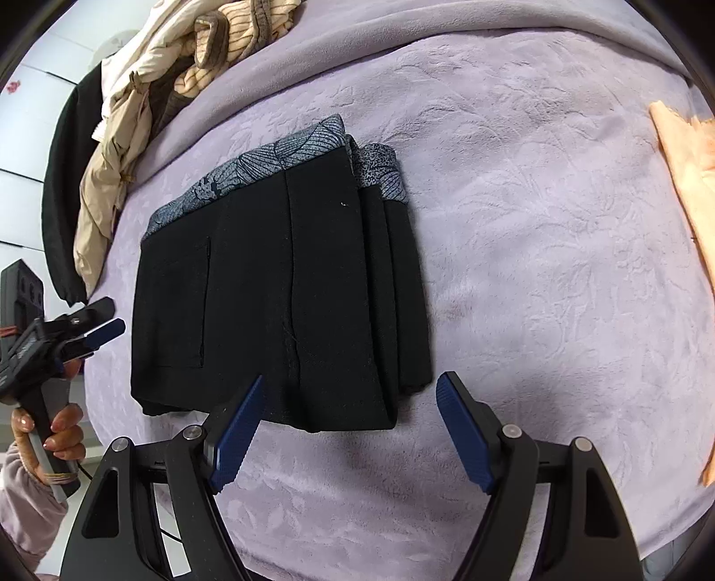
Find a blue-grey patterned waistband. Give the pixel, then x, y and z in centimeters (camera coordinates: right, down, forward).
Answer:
(267, 161), at (-5.9, -10.2, 16.8)

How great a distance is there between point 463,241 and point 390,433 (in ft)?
0.426

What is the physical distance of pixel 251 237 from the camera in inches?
6.62

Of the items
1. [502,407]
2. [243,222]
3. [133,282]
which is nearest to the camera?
[502,407]

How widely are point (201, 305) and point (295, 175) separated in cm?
11.5

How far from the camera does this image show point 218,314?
17.2cm

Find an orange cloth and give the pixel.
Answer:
[688,170]

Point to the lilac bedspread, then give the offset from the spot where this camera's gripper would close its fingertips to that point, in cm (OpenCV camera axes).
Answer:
[536,267], offset (11.0, -6.0, 0.9)

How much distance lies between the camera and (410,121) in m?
0.174

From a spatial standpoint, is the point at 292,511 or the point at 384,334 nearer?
the point at 384,334

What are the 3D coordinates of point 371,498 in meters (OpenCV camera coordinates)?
(0.014, 0.132, 0.156)

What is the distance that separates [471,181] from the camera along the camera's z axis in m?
0.159

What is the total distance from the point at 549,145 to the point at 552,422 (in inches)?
7.30

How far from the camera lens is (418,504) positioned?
0.470ft

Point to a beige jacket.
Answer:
(111, 156)

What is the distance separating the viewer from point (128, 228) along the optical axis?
1.210ft

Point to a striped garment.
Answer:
(233, 40)

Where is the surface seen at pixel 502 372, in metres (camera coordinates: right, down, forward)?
(0.087, 0.039, 0.138)

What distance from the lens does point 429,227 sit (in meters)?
0.170

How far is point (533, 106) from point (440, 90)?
76 mm

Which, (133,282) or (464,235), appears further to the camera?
(133,282)

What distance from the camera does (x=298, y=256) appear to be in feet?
0.503
